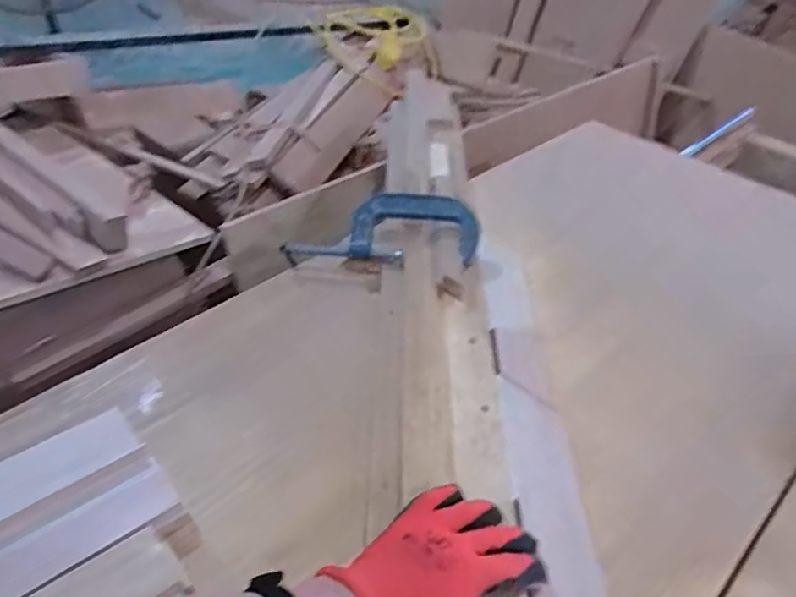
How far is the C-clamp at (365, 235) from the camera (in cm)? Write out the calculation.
Endpoints: (279, 247), (477, 249)
Physical span ~ 27.0 cm
Apparent span = sqrt((477 - 279)**2 + (249 - 247)**2) = 198 px
Focal length ~ 590 px
Depth = focal length * physical span / apparent span = 590 * 27.0 / 198 = 80.5 cm
